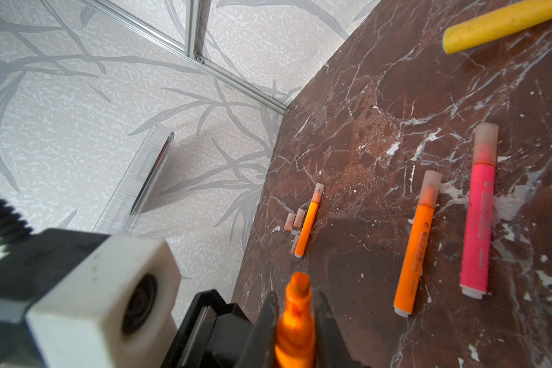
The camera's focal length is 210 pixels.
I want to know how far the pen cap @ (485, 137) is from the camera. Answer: 7.2 inches
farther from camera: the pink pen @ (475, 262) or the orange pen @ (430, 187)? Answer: The orange pen
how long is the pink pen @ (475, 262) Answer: 5.3 inches
